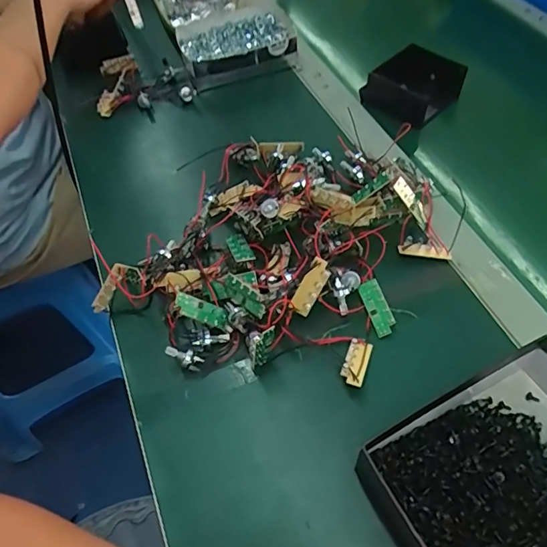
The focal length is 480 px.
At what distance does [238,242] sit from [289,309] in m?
0.081

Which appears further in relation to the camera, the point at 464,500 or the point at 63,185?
the point at 63,185

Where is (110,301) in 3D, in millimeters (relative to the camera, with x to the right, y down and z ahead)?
(-140, 24, 412)

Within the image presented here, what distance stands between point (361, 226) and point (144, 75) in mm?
396

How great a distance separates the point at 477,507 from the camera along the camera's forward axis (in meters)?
0.306

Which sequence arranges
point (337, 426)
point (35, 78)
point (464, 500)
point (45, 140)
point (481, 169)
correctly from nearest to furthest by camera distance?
point (464, 500) < point (337, 426) < point (35, 78) < point (45, 140) < point (481, 169)

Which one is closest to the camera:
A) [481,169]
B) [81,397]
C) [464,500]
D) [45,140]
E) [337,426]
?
[464,500]

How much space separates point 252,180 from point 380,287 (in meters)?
0.182

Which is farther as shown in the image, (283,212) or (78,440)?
(78,440)

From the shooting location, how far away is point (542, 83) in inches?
27.78

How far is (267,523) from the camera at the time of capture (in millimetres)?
326

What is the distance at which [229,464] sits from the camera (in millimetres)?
345

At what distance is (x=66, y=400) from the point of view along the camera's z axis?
3.417 feet

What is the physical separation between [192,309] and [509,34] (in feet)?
2.234

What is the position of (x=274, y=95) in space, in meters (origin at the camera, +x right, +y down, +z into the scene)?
(0.001, -0.224, 0.603)

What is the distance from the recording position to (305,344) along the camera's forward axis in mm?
391

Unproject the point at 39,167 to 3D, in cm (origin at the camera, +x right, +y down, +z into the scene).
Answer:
(-33.3, -15.1, 68.2)

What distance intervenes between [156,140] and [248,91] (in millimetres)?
137

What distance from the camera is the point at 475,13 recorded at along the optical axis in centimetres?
78.9

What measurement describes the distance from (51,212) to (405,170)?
50.2 centimetres

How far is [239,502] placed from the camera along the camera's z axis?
0.333 m

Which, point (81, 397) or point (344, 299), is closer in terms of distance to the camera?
point (344, 299)

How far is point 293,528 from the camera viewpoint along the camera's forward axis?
32.2cm
